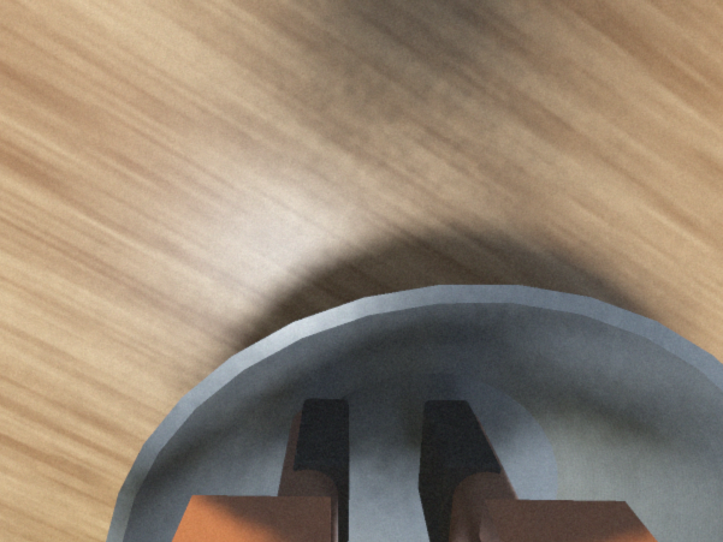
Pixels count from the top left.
Laterally, the bowl at (487, 347) lies away from the gripper tips by 2.2 cm right.
Measured along the approach axis, the fingertips are short of the spot at pixel (243, 153) by 1.3 cm.
To be in line with the spot at pixel (243, 153), the fingertips should slide 3.2 cm left.
The gap from the gripper tips to the spot at pixel (144, 383) is around 6.3 cm.
For the fingers to line up with the spot at pixel (223, 218), the hand should shift 3.8 cm left.
